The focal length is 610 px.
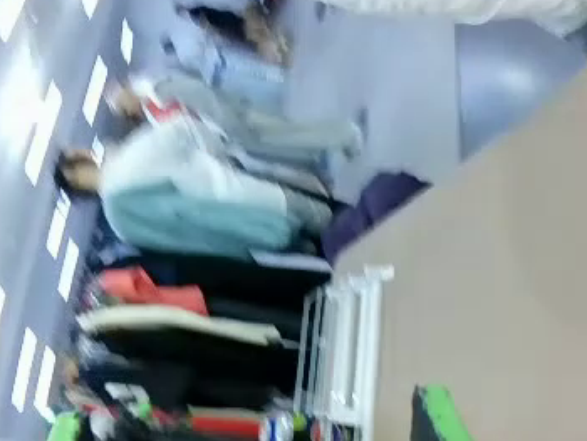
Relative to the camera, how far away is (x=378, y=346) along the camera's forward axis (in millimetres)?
1025

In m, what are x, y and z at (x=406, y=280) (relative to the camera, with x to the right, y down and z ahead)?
(0.188, 0.100, 0.992)

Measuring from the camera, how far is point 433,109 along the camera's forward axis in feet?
9.228

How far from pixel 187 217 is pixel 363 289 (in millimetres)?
1159

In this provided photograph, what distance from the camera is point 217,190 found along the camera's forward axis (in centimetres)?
219.2

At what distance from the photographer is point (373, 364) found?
101.7 cm

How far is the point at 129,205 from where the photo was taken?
6.893ft

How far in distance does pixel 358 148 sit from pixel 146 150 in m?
1.742

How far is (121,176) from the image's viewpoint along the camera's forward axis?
2.124m

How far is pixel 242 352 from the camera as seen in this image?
1.991 meters

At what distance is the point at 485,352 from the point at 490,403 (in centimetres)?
6.7

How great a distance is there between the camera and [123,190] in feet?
6.892

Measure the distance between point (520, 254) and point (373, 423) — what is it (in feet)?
1.396

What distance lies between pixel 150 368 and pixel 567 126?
159.7 cm

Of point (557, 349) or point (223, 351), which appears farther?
point (223, 351)

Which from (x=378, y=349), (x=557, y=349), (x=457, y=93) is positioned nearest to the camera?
(x=557, y=349)

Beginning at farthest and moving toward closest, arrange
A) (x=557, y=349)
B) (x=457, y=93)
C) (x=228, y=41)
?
(x=228, y=41) → (x=457, y=93) → (x=557, y=349)

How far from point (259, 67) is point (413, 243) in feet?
16.074

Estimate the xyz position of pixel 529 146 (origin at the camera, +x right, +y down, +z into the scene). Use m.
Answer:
(0.298, -0.091, 0.725)

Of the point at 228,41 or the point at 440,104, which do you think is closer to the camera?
the point at 440,104

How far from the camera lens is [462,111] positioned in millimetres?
2569

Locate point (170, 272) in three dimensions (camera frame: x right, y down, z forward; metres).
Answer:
(-0.424, 0.181, 2.061)

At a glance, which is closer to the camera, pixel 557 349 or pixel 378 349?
pixel 557 349
